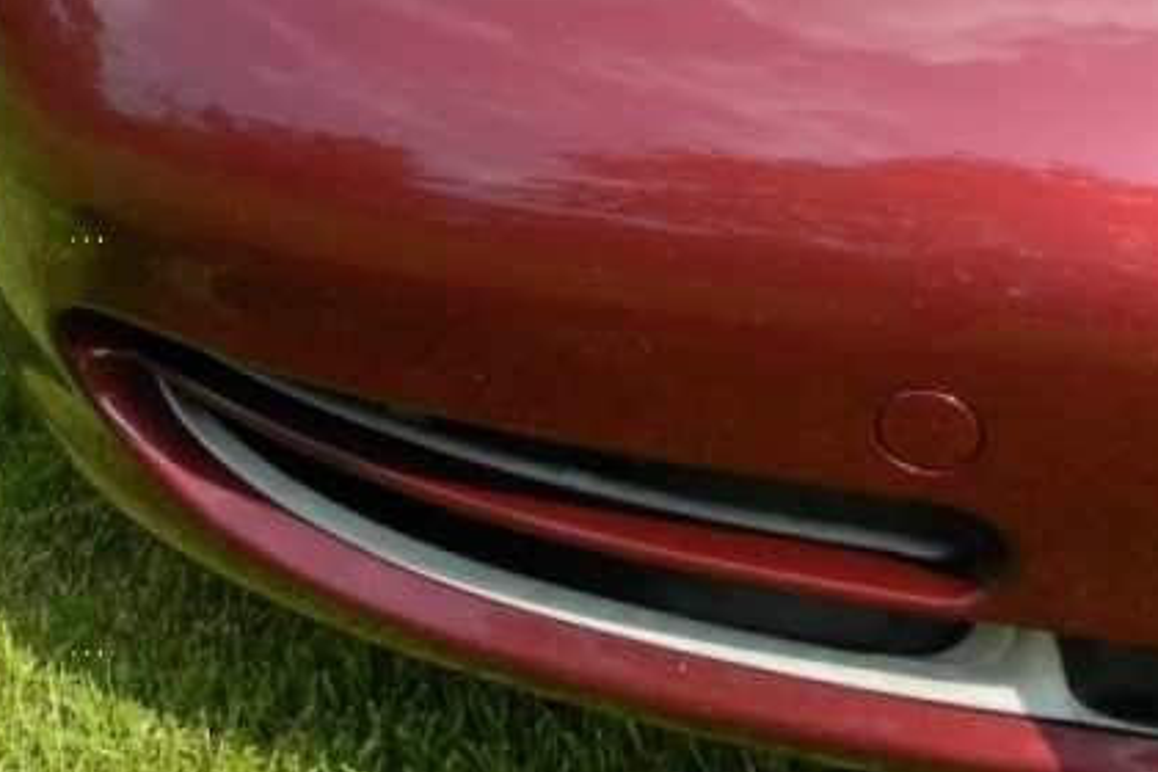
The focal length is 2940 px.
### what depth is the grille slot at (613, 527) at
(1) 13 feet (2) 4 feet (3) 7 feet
(2)

